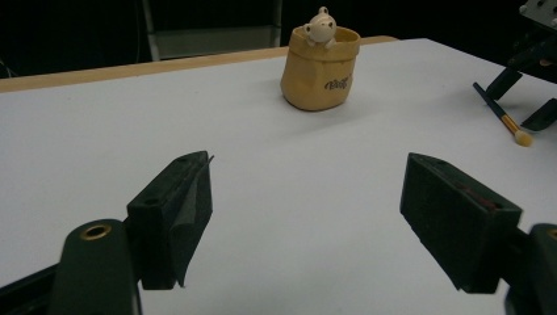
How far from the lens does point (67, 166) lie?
0.231 m

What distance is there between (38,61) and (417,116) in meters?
1.714

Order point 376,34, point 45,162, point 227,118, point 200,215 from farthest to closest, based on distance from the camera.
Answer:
point 376,34
point 227,118
point 45,162
point 200,215

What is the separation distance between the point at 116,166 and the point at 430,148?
29.7 cm

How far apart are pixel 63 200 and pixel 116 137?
0.266ft

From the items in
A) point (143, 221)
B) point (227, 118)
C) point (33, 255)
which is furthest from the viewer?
point (227, 118)

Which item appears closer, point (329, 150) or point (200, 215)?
point (200, 215)

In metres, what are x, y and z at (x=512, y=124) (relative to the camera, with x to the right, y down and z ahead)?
(0.274, -0.040, 0.331)

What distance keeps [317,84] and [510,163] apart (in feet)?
0.687

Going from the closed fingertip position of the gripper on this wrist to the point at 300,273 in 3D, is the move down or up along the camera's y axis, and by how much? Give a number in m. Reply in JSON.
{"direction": "down", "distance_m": 0.063}

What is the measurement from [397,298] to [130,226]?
0.523ft

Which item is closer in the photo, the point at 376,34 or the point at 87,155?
the point at 87,155

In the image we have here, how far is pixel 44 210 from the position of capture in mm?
194

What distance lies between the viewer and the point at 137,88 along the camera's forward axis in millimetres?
348

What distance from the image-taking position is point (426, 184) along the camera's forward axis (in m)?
0.090

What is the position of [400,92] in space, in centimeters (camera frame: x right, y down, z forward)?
(16.8, -9.1, 39.4)

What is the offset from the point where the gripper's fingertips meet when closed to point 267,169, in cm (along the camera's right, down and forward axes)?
(-2.0, 0.3, 13.3)

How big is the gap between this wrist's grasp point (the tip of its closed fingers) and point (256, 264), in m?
0.089

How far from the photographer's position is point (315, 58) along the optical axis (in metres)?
0.295

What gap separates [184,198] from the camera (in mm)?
76

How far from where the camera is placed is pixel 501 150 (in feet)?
0.982

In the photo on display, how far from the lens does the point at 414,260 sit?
0.614ft

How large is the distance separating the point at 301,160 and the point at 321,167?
1.9cm

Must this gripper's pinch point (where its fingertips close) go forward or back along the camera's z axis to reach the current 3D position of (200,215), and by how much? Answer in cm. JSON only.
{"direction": "back", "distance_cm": 2.4}

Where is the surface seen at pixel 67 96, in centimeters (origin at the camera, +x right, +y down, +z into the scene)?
(-24.0, -7.0, 32.1)

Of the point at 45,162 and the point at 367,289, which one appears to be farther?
the point at 45,162

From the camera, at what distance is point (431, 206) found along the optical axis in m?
0.087
